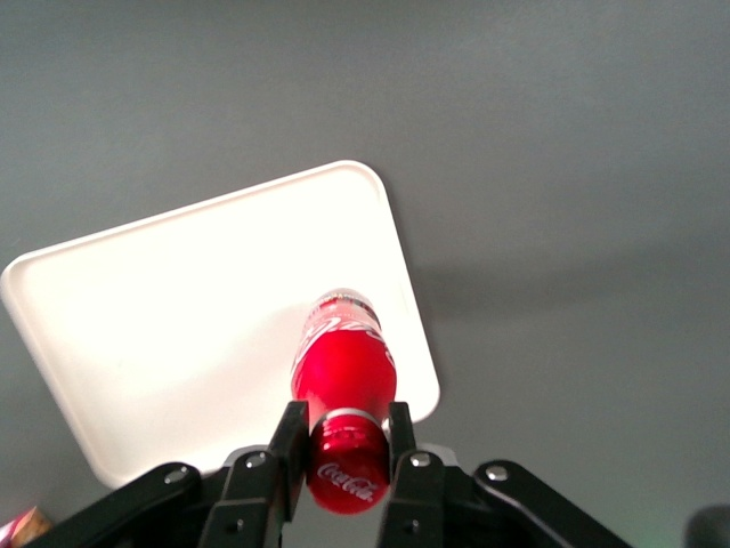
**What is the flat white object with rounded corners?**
a tray

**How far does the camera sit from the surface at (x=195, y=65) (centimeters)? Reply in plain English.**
In this image, the depth of the surface at (x=195, y=65) is roughly 37.9 cm.

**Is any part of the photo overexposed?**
yes, the white tray's surface

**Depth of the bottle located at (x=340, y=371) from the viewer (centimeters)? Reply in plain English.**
The distance between the lens and the bottle located at (x=340, y=371) is 17.8 cm.

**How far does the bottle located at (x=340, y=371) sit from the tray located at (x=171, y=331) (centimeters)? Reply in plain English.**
Straight-line distance, the tray located at (x=171, y=331) to the bottle located at (x=340, y=371): 30.3 cm.

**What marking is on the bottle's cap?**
white Coca-Cola lettering

